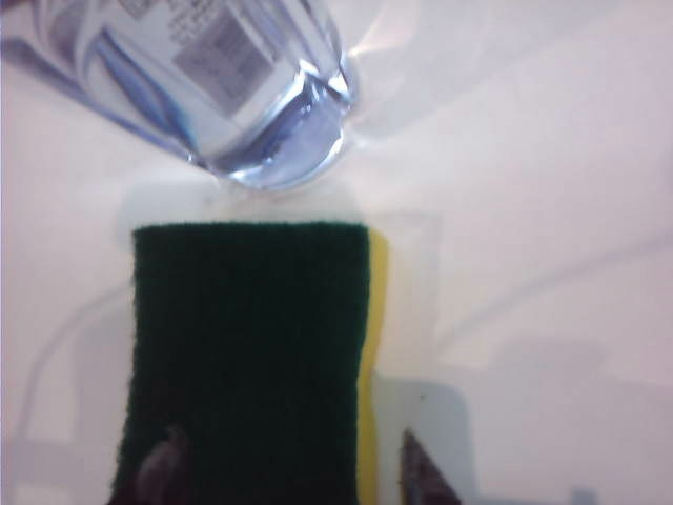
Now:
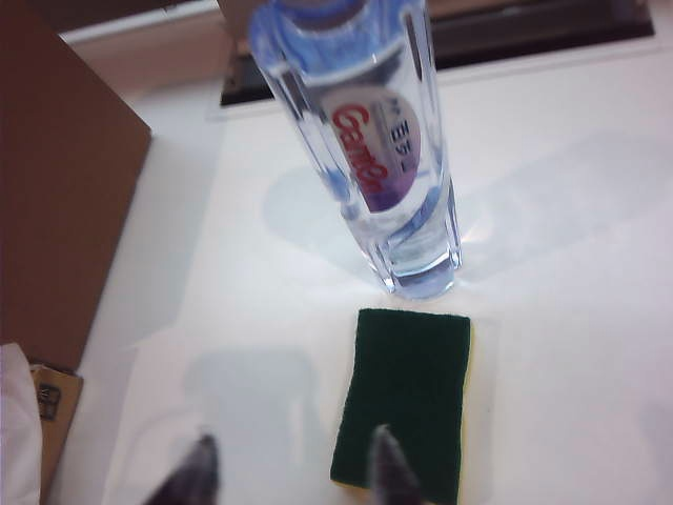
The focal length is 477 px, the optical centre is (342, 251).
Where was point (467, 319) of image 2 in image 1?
[360, 228]
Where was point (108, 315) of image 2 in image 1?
out of view
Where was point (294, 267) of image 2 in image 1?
[52, 147]
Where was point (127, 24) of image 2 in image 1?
out of view
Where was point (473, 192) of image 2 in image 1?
out of view
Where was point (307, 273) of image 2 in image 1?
[74, 155]
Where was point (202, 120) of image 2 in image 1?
out of view
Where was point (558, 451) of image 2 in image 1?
[560, 467]
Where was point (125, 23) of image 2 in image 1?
out of view
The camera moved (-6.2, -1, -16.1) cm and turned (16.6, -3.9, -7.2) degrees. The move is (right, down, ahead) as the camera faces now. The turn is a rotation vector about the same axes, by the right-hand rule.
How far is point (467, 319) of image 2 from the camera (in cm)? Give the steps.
Match in image 1: (360, 228)
Lens distortion: small
Without the rotation = (360, 228) rotated by (-16.6, 3.9, 7.2) degrees = (388, 373)
Shift in x = 388 - 467 = -79 px
Pixels from centre = 388 - 342 = 46 px
Depth = (focal length * move right - pixels from centre * move ahead) / shift = (477 * (-6.2) - 46 * (-16.1)) / (-79) = (-2957.4 - (-740.6)) / (-79) = -2216.8 / (-79) = 28.1 cm
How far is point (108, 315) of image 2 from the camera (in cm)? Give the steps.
Match in image 1: out of view, so can't triangulate
Estimated depth: about 39.0 cm
